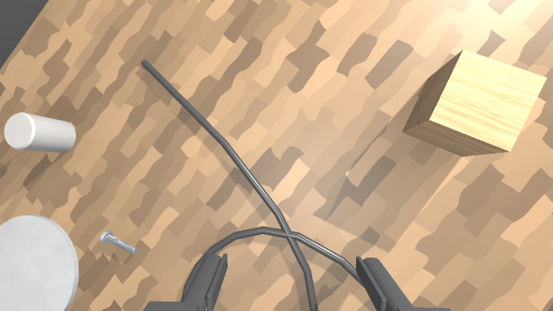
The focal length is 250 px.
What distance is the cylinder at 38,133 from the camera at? Close to 18.0 cm.
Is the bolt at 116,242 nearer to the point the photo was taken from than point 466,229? no
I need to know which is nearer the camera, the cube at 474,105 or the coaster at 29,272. That's the cube.
